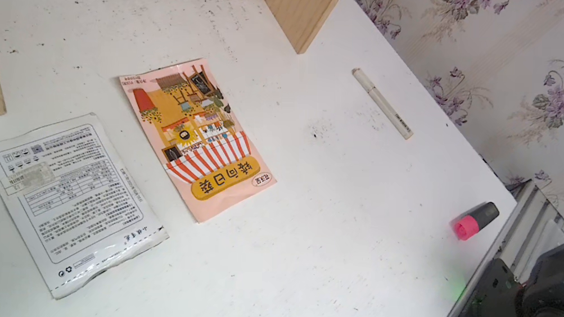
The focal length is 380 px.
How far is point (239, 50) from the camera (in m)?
0.514
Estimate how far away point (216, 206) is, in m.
0.404
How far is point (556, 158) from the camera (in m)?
0.660
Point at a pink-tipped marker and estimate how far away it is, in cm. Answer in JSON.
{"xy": [478, 217], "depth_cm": 56.7}
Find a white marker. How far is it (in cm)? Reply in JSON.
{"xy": [361, 76], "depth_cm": 59.7}
